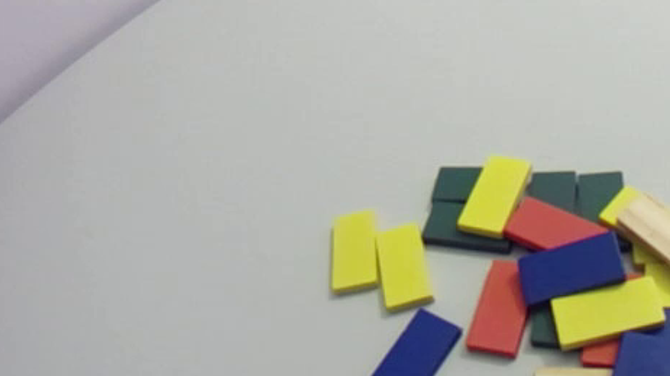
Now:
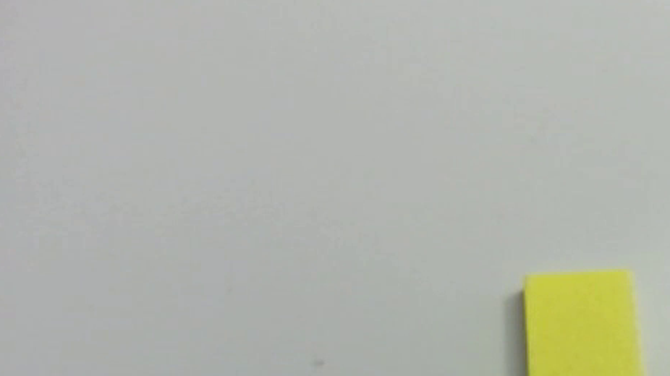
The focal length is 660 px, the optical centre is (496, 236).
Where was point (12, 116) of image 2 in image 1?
[122, 181]
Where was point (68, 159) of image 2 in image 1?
[156, 198]
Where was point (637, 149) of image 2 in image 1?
[392, 166]
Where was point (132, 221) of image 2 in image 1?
[189, 220]
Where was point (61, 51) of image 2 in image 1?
[145, 147]
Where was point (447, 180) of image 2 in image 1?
[316, 188]
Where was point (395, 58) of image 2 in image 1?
[302, 140]
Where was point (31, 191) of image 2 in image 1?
[137, 214]
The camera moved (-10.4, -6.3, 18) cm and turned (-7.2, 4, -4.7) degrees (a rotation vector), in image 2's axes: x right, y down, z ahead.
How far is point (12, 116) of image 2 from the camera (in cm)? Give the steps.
In image 1: (122, 181)
Lens distortion: too large to triangulate
Estimated depth: about 17.5 cm
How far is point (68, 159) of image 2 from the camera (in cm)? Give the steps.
In image 1: (156, 198)
Lens distortion: too large to triangulate
Estimated depth: about 16.1 cm
